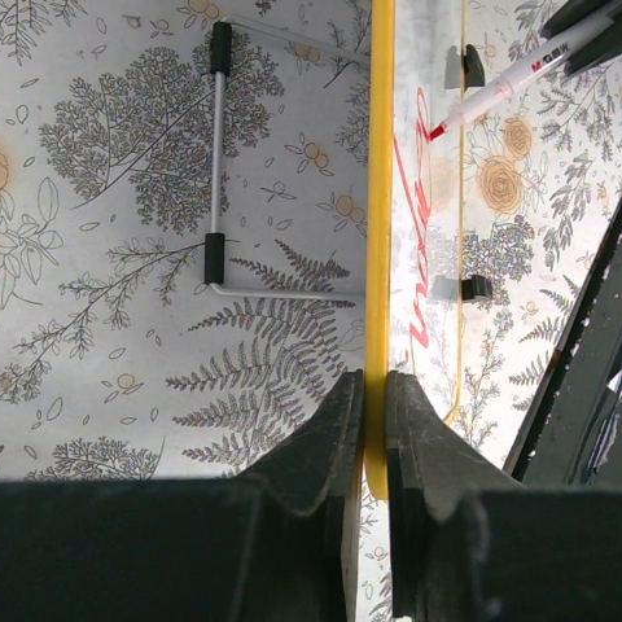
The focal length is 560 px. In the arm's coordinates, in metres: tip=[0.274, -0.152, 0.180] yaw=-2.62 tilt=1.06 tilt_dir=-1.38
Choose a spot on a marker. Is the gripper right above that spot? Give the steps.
Marker: at (564, 44)
Spot straight below the gripper: (226, 377)
Error right in the picture: about 0.079 m
Error up in the picture: about 0.123 m
Picture right, in the arm's axes = (cos(yaw), sin(yaw)) = (cos(-2.62), sin(-2.62)) = (-0.867, -0.498)
Picture up, in the arm's axes = (-sin(yaw), cos(yaw)) = (0.498, -0.867)
Move = error right * picture right + error up * picture up = 0.079 * (-0.867, -0.498) + 0.123 * (0.498, -0.867) = (-0.007, -0.146) m
New position = tip + move = (0.274, -0.152) + (-0.007, -0.146) = (0.267, -0.298) m
Distance to move = sqrt((-0.007)^2 + (-0.146)^2) = 0.146 m
Lined up (within 0.02 m)? 0.146 >= 0.02, so no
